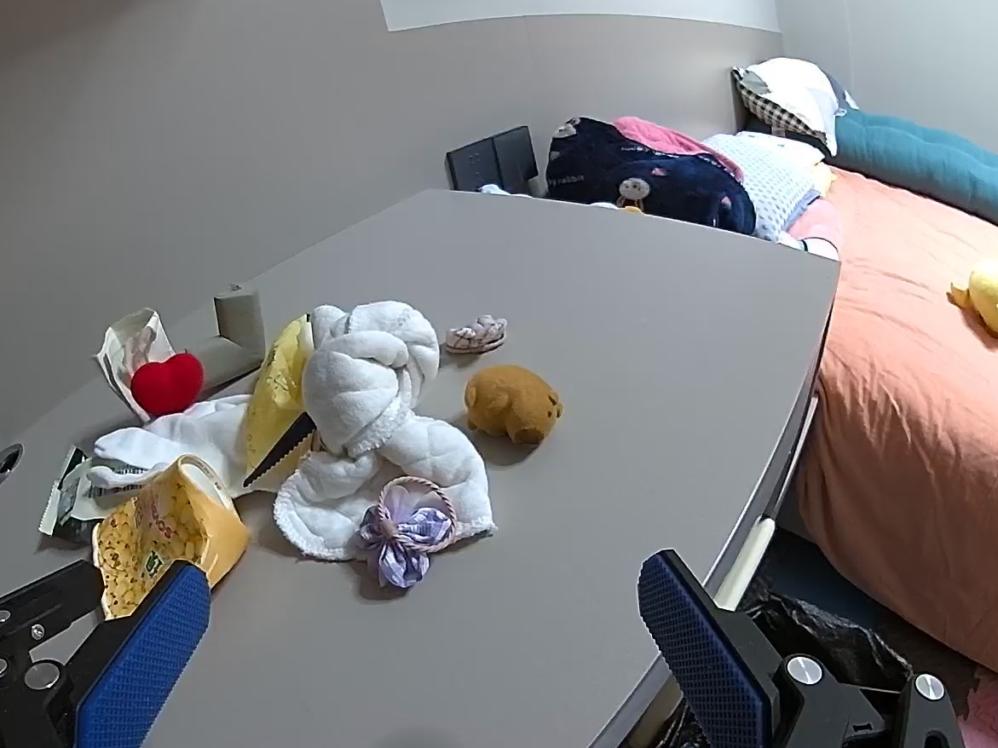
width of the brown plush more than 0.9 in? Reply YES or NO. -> YES
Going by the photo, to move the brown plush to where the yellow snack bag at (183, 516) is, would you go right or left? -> left
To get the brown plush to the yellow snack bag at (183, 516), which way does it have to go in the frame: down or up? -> down
